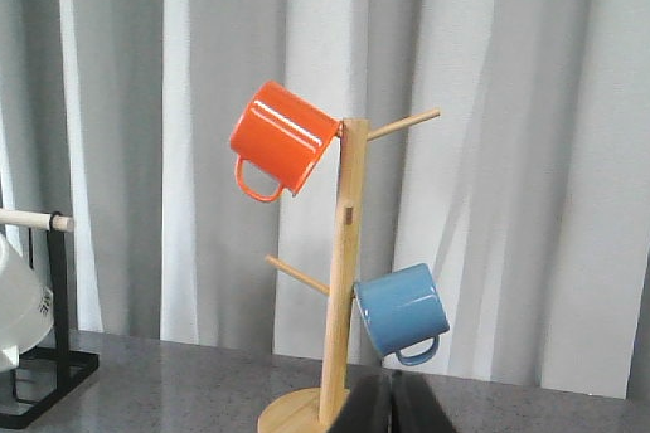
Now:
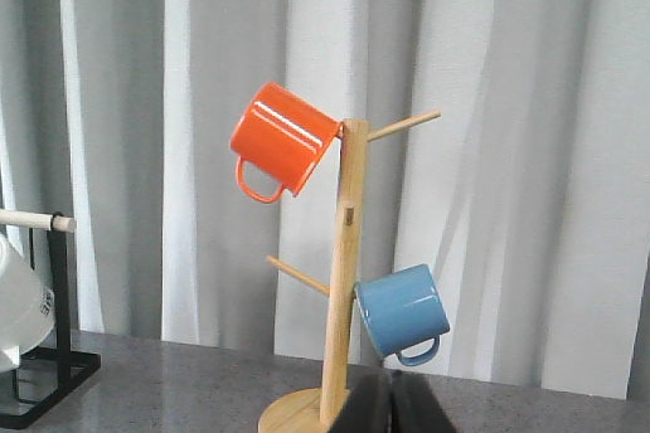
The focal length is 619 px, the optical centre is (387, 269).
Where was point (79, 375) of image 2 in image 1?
[78, 375]
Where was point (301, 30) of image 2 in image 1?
[300, 29]
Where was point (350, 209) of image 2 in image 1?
[350, 208]
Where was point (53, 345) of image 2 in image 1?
[52, 345]
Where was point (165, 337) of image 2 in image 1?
[164, 337]
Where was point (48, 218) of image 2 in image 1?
[47, 217]
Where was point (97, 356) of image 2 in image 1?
[96, 356]
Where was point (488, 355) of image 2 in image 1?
[487, 354]
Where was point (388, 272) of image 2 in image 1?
[388, 271]
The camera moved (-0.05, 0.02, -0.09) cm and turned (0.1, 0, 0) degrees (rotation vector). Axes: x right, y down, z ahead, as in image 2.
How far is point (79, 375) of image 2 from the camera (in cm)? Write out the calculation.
In image 1: (78, 375)
Lens distortion: small
Without the rotation = (78, 375) rotated by (-0.1, 0, 0) degrees = (78, 376)
Shift in x = 78 - 79 = -1 px, too small to triangulate
Depth ~ 62.7 cm
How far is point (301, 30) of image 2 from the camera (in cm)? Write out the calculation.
In image 1: (300, 29)
Lens distortion: small
Without the rotation = (300, 29) rotated by (-0.1, 0, 0) degrees = (300, 30)
Shift in x = 300 - 301 = -1 px, too small to triangulate
Depth ~ 63.6 cm
